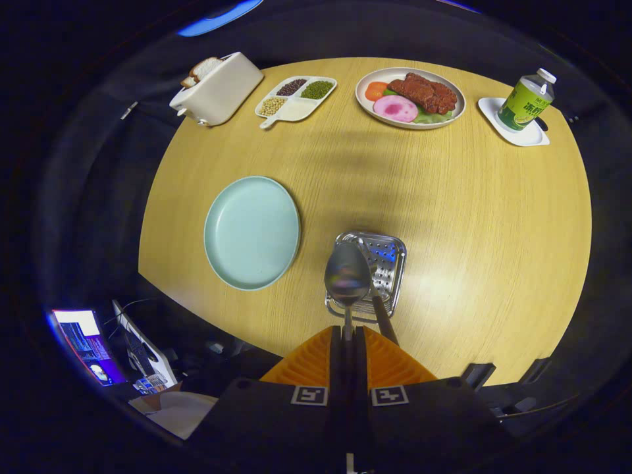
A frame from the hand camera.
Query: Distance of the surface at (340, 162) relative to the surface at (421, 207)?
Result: 6.1 in
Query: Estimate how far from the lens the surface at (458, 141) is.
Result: 10.6 in
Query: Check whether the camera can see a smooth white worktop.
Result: nope
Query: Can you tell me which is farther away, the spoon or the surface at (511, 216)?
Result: the surface at (511, 216)
